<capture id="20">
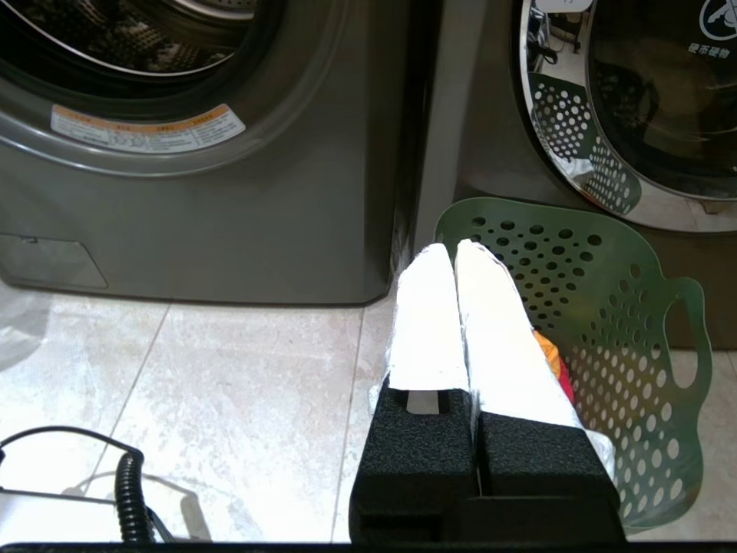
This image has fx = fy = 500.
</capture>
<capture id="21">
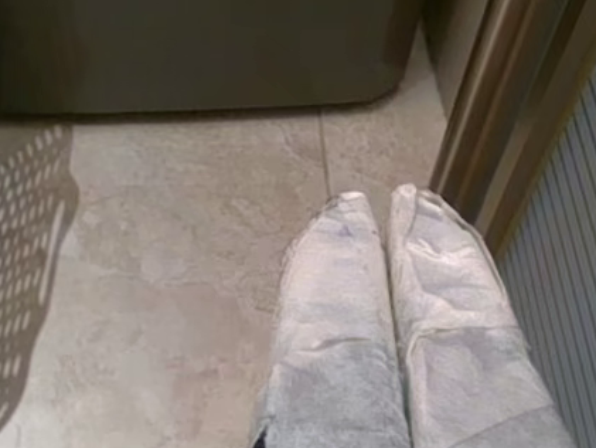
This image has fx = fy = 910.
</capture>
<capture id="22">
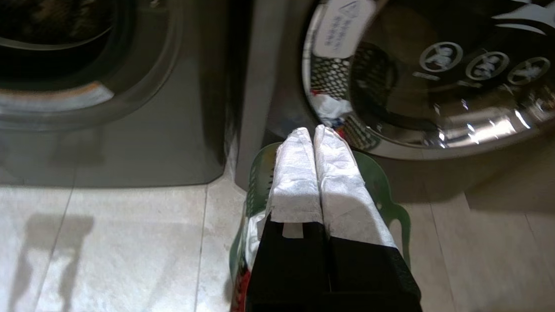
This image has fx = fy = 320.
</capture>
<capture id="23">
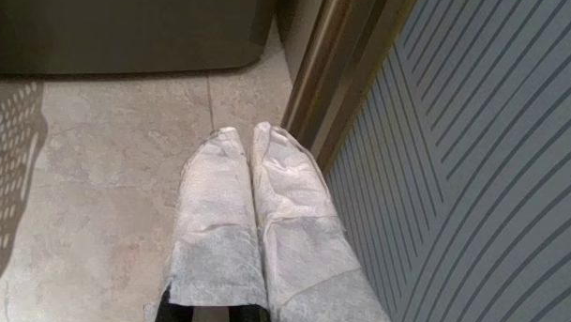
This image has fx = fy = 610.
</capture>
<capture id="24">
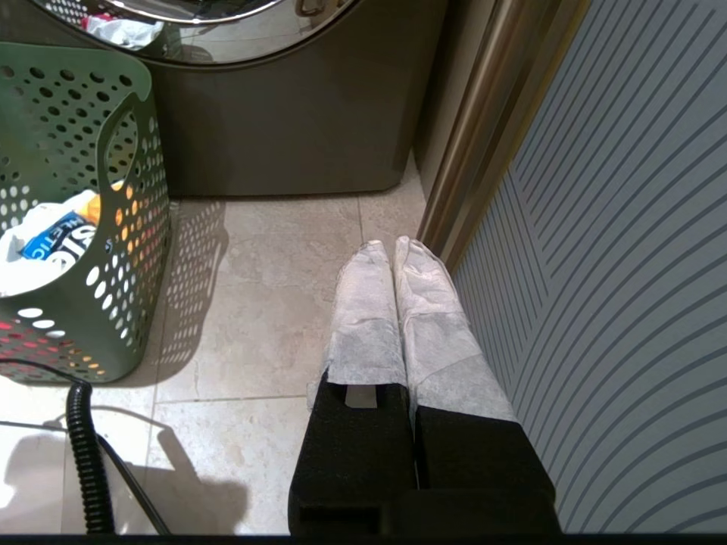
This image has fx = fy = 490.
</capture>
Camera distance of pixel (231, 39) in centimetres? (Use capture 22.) 49.8 cm
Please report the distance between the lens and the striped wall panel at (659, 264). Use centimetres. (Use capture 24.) 24.2 cm
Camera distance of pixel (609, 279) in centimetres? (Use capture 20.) 65.4 cm
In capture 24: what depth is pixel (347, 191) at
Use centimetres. 92.5 cm
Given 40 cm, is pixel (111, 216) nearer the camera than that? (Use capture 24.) no
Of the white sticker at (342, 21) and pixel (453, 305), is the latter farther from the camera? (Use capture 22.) yes
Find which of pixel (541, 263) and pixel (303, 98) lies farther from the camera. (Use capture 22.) pixel (541, 263)
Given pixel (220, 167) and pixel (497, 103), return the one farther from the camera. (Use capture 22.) pixel (220, 167)
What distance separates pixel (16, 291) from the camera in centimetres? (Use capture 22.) 70.8 cm
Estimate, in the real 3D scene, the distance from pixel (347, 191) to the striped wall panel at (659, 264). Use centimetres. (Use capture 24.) 72.2 cm
